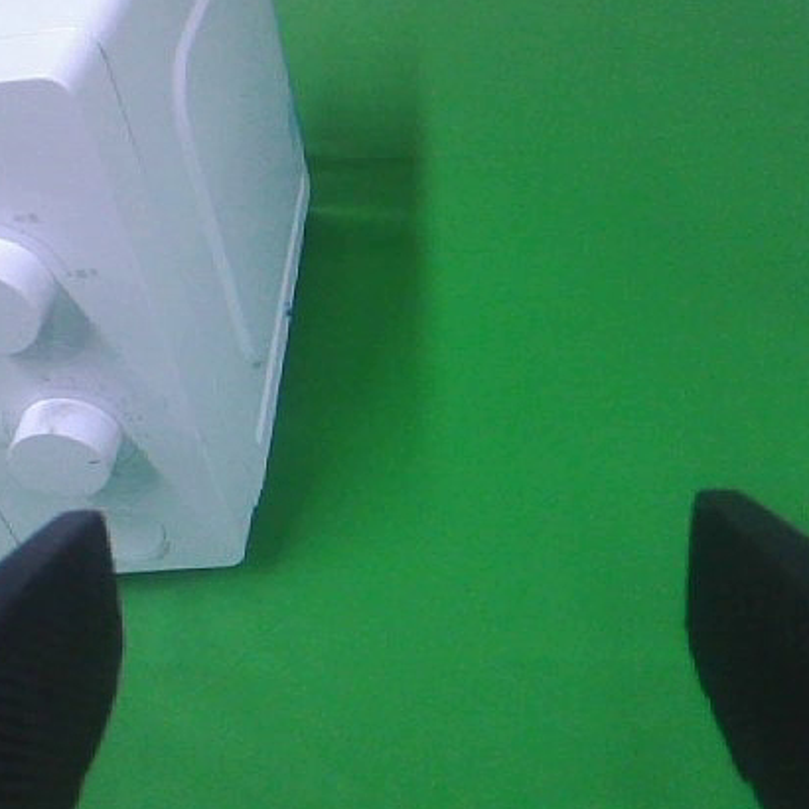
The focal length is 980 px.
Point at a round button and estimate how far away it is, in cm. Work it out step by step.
Position in the image: (66, 441)
Edges: (16, 432), (113, 464)
Apparent span = √((113 − 16)² + (464 − 432)²) = 102 px
True span ≈ 3.5 cm
Distance = focal length × true span ÷ apparent span = 980 × 3.5 ÷ 102 = 33.6 cm
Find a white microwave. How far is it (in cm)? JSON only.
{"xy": [32, 168], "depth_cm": 29.0}
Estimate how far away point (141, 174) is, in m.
0.321
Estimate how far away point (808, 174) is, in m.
0.607
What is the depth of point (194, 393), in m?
0.365
